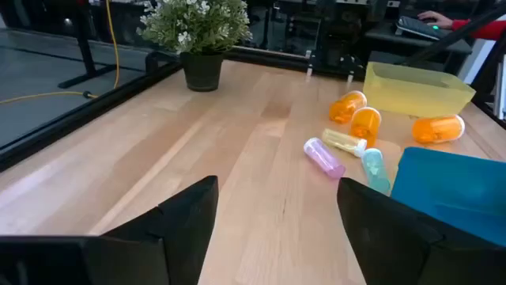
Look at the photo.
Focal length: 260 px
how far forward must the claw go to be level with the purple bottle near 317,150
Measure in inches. That'd be 9.1 in.
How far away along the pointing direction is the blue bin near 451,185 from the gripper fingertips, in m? 0.164 m forward.
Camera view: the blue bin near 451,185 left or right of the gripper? It's right for the blue bin near 451,185.
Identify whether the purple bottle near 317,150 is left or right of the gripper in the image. My answer: right.
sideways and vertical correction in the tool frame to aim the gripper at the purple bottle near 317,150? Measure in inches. It's 2.9 in right and 2.8 in down.
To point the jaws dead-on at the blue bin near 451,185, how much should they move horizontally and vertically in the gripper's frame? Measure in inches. You'd move 8.5 in right and 3.5 in down.
